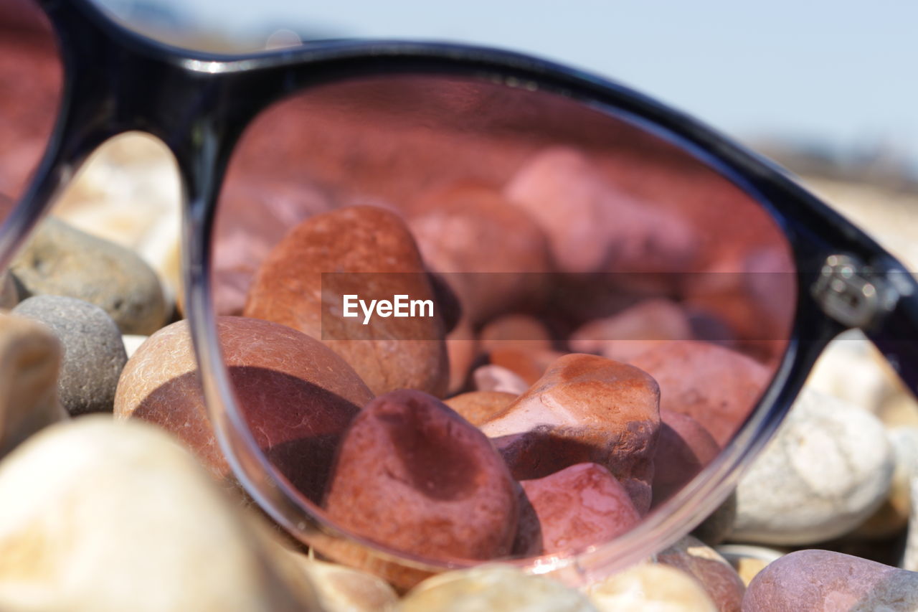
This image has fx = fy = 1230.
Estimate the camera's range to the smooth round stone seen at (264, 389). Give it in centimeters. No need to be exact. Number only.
11
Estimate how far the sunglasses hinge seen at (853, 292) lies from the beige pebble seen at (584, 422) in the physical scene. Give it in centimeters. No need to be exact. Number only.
3
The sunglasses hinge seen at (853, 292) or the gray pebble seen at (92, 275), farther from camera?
gray pebble
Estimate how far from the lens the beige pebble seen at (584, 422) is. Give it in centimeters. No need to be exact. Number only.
12
